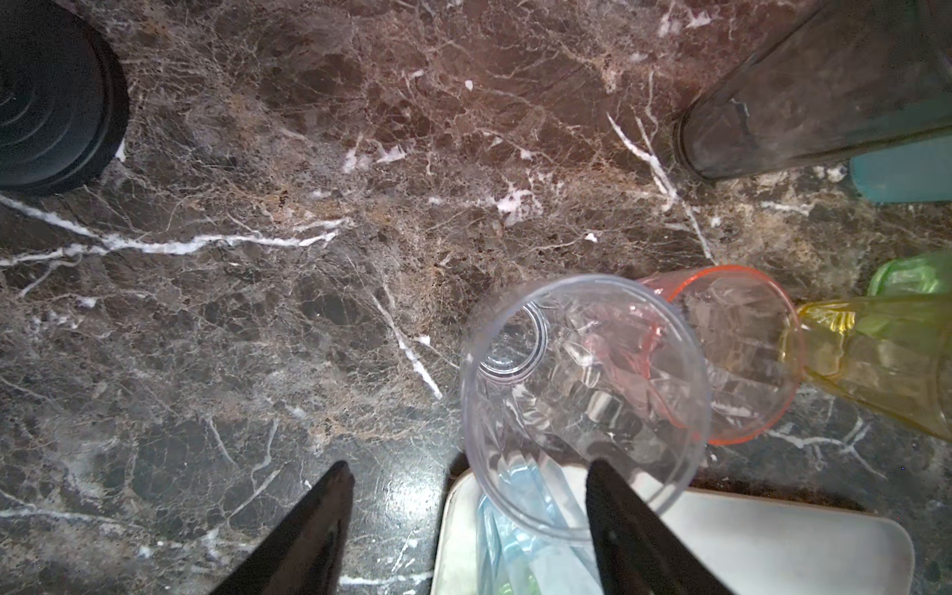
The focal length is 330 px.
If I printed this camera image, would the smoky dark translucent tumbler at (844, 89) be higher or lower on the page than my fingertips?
higher

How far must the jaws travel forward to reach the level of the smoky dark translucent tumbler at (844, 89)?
4.0 in

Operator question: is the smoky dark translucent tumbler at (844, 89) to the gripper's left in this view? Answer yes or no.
no

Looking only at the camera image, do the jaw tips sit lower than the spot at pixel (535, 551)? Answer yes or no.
no

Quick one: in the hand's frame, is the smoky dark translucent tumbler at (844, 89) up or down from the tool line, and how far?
up by 3.7 in

